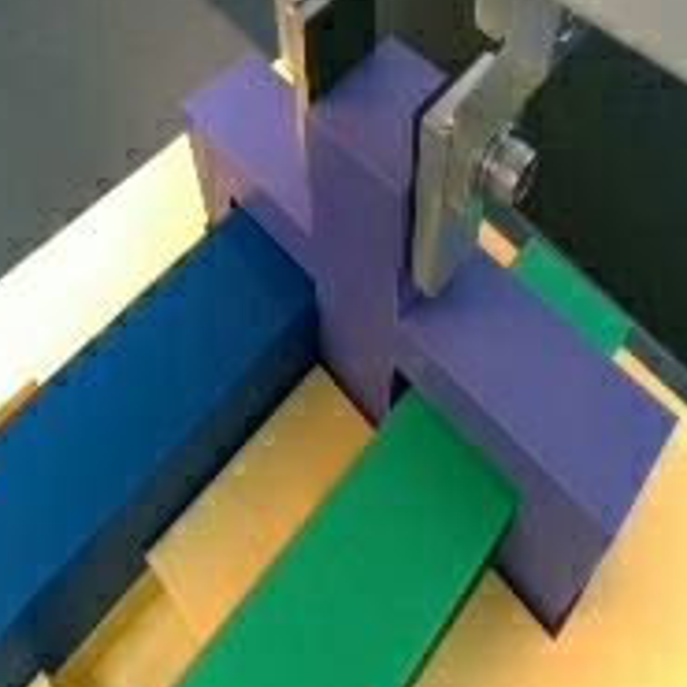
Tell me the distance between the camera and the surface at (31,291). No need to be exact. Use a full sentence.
The camera is separated from the surface at (31,291) by 20 centimetres.
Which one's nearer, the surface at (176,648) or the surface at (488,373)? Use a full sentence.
Between the surface at (176,648) and the surface at (488,373), the lens is nearest to the surface at (488,373).
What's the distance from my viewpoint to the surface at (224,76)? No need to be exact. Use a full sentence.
The photo places the surface at (224,76) at a depth of 20 centimetres.
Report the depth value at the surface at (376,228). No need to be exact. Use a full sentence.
The distance between the lens and the surface at (376,228) is 14 centimetres.
